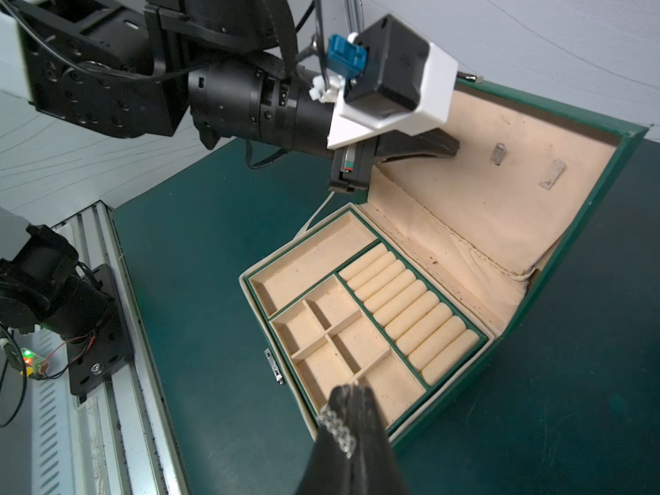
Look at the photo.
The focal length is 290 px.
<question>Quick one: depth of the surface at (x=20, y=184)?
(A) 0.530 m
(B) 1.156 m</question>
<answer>(A)</answer>
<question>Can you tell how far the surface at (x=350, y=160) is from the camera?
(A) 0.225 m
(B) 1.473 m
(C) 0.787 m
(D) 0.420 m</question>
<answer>(A)</answer>
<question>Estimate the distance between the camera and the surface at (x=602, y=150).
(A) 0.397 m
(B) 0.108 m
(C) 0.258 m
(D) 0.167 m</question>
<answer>(D)</answer>
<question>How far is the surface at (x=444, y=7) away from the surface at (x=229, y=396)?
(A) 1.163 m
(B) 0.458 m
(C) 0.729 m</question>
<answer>(C)</answer>
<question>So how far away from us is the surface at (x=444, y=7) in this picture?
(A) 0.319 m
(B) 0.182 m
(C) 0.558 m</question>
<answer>(C)</answer>
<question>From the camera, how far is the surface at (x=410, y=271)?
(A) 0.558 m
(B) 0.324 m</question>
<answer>(B)</answer>
